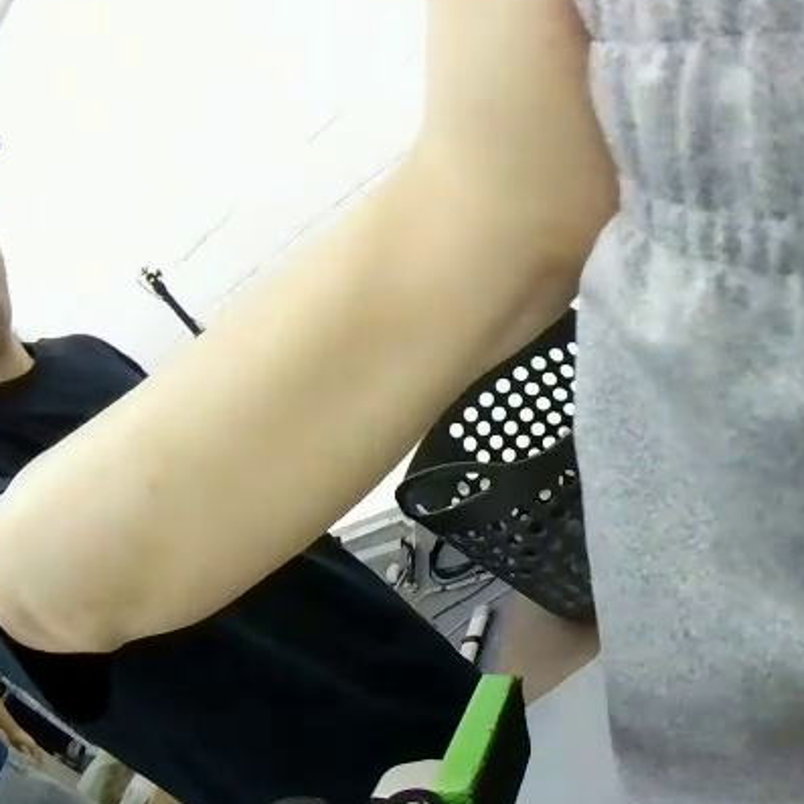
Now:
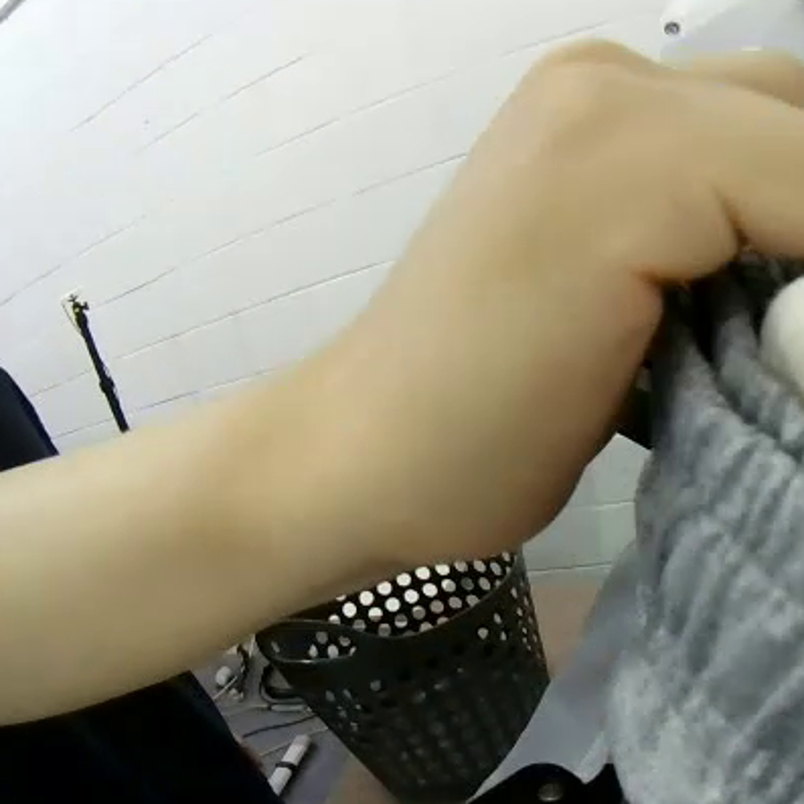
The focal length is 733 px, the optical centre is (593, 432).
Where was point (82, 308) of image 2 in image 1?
[156, 277]
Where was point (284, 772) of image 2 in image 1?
[471, 645]
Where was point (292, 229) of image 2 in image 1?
[334, 132]
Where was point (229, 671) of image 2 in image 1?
[398, 566]
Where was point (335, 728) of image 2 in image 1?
[493, 567]
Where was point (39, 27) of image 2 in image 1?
[22, 47]
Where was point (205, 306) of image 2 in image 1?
[275, 232]
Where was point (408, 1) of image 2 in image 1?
out of view
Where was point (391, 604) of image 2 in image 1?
[521, 440]
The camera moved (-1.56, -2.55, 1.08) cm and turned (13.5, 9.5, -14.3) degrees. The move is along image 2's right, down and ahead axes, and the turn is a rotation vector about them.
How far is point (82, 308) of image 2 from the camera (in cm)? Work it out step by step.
Same point in image 1: (156, 277)
Lens distortion: too large to triangulate
Depth by eye ≈ 149.8 cm
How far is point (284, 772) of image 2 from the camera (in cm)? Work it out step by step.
Same point in image 1: (471, 645)
Lens distortion: too large to triangulate
Depth by eye ≈ 184.9 cm
